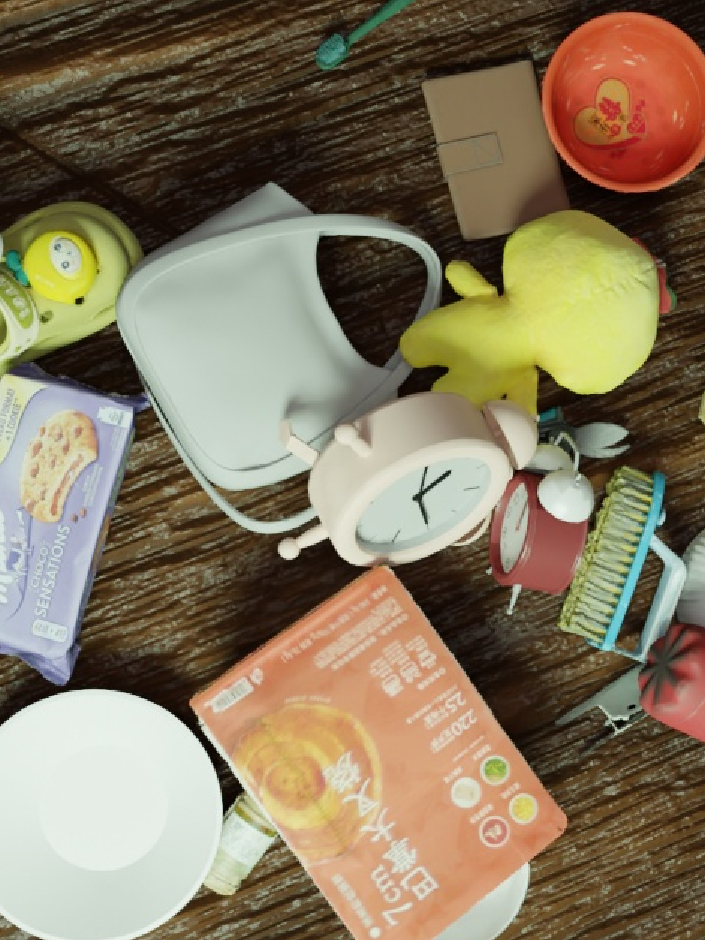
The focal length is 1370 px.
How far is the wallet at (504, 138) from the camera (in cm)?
101.2
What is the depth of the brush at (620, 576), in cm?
100.6
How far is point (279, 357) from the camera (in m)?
0.921
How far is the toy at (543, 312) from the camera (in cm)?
97.8
